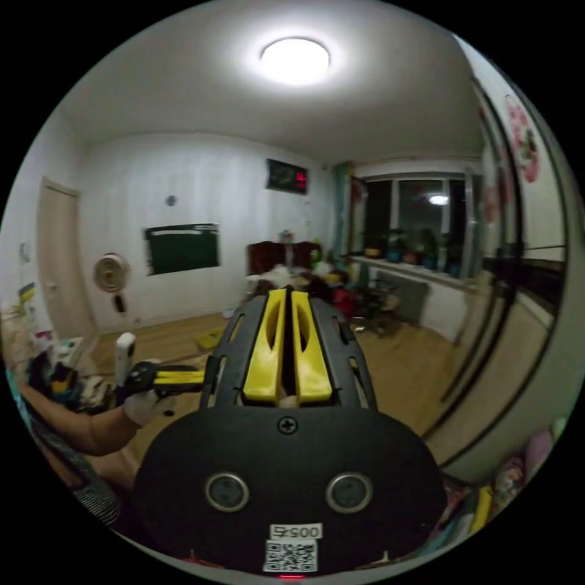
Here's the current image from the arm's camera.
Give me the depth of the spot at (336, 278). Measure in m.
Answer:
3.21 m
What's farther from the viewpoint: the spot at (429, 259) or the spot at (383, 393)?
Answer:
the spot at (429, 259)
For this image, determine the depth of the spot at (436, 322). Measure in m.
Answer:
2.31 m
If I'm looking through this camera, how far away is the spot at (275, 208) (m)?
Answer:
2.89 m
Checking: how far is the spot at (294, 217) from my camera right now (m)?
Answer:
3.15 m
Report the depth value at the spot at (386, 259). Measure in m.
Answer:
2.92 m
